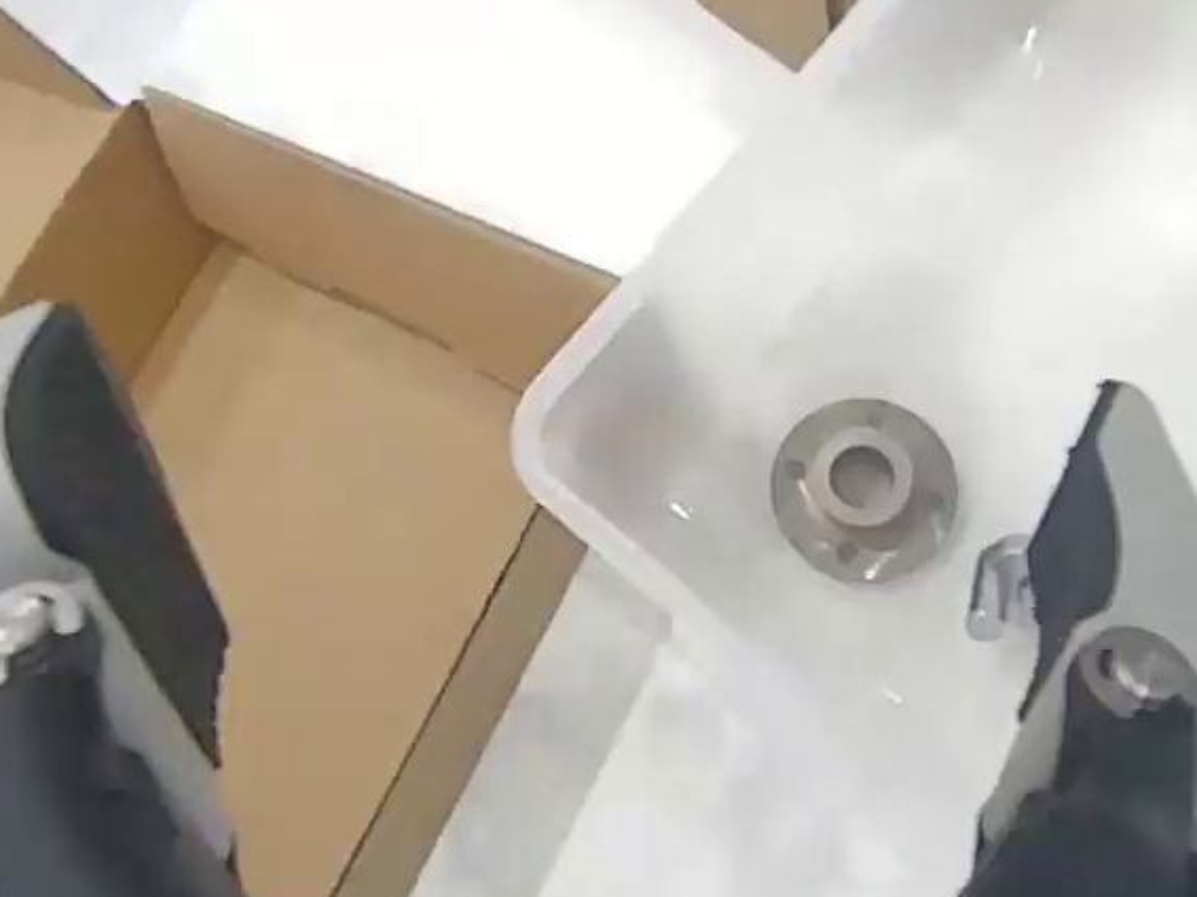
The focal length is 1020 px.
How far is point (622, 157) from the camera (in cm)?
37.1
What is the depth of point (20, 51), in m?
0.385
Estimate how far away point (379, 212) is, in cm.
31.6
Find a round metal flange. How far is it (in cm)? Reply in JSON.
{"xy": [859, 479], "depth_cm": 30.9}
